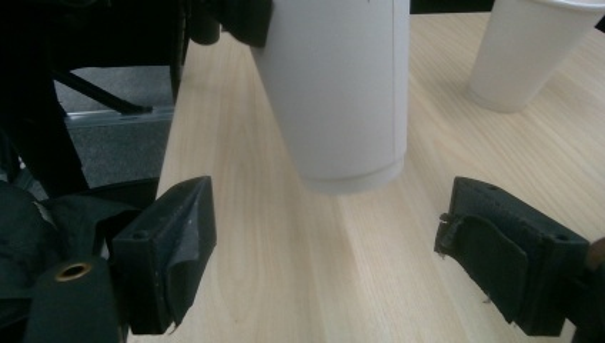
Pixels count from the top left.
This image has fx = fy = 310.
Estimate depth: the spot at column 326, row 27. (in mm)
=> 117 millimetres
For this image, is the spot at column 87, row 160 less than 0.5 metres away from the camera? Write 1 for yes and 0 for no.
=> 0
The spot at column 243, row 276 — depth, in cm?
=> 19.7 centimetres
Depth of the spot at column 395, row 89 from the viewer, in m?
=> 0.139 metres
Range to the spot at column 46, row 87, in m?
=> 0.390 metres
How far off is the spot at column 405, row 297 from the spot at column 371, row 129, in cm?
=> 11.3 centimetres
